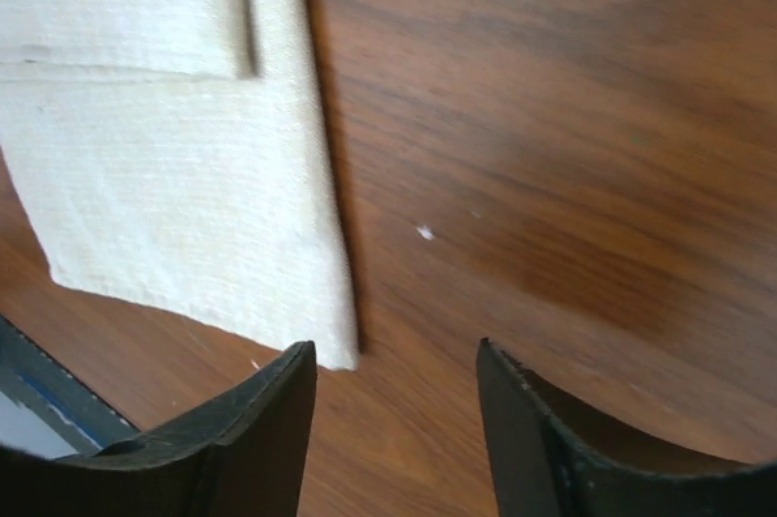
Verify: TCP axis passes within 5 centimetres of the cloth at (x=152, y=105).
no
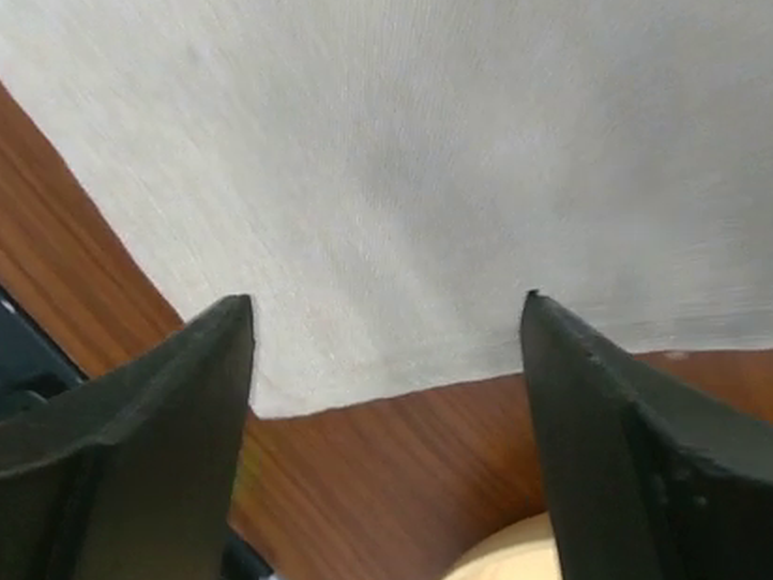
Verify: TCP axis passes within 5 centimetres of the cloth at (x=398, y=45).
yes
